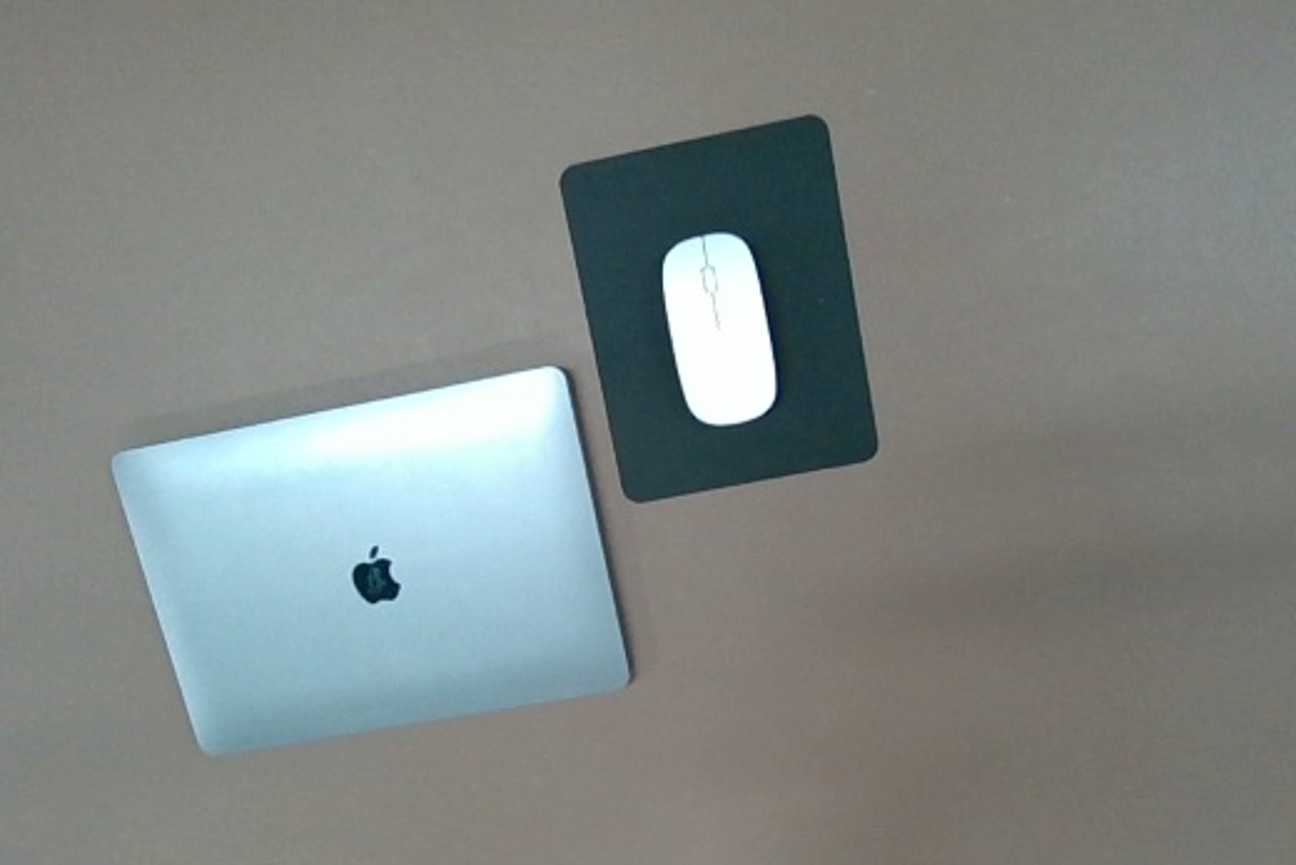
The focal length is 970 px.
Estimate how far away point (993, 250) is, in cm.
58.2
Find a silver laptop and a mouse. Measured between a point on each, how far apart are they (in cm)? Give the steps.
Silver laptop: pixel (380, 564), depth: about 62.5 cm
Mouse: pixel (719, 320), depth: about 57.7 cm
Difference across the image: about 26.4 cm
Depth difference = 62.5 - 57.7 = 4.8 cm
Distance = sqrt(difference across the image^2 + depth difference^2) = sqrt(26.4^2 + 4.8^2) = 26.8 cm
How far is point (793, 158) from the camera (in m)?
0.575
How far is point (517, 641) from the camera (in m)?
0.633
